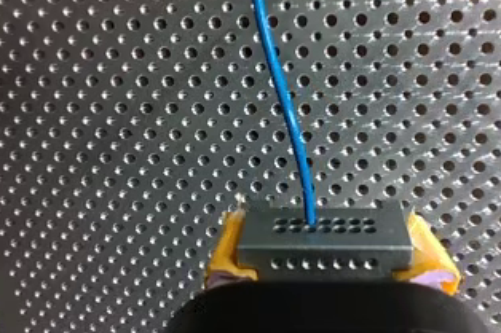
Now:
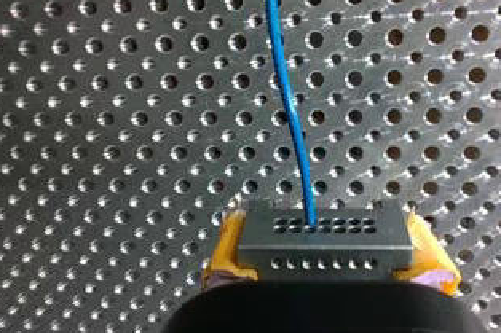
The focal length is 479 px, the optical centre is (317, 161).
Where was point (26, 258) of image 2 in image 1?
[114, 281]
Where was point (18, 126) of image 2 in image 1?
[116, 186]
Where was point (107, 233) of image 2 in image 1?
[177, 264]
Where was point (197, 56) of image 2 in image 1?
[250, 144]
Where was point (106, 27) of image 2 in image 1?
[185, 122]
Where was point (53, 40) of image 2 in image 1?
[146, 129]
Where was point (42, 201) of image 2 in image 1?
[129, 240]
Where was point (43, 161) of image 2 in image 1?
[133, 212]
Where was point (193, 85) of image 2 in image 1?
[246, 163]
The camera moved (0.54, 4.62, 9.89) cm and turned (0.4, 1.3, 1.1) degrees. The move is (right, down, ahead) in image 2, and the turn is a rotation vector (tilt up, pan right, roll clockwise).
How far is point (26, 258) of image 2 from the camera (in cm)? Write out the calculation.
In image 1: (114, 281)
Lens distortion: small
With the camera's turn undone = (114, 281) rotated by (-0.4, -1.3, -1.1) degrees = (103, 290)
Shift in x = 103 - 26 = 77 px
Pixels from centre = 103 - 317 = -214 px
Depth = (focal length * move right - pixels from centre * move ahead) / shift = (479 * 0.54 - (-214) * 9.89) / 77 = (258.66 - (-2116.46)) / 77 = 2375.12 / 77 = 30.8 cm
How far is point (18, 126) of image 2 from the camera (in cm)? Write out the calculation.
In image 1: (116, 186)
Lens distortion: small
With the camera's turn undone = (116, 186) rotated by (-0.4, -1.3, -1.1) degrees = (104, 194)
Shift in x = 104 - 18 = 86 px
Pixels from centre = 104 - 317 = -213 px
Depth = (focal length * move right - pixels from centre * move ahead) / shift = (479 * 0.54 - (-213) * 9.89) / 86 = (258.66 - (-2106.57)) / 86 = 2365.23 / 86 = 27.5 cm
